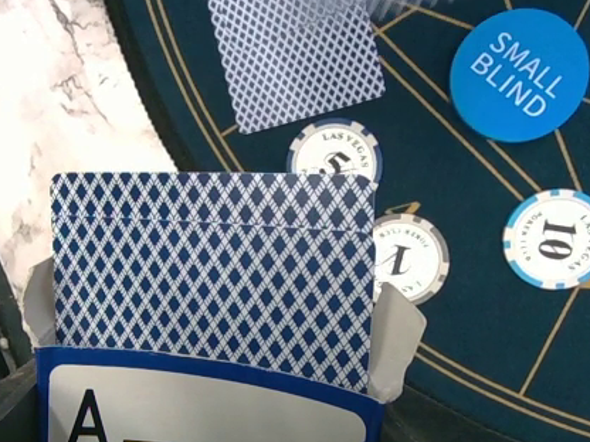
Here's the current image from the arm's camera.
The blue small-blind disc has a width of 50 millimeters.
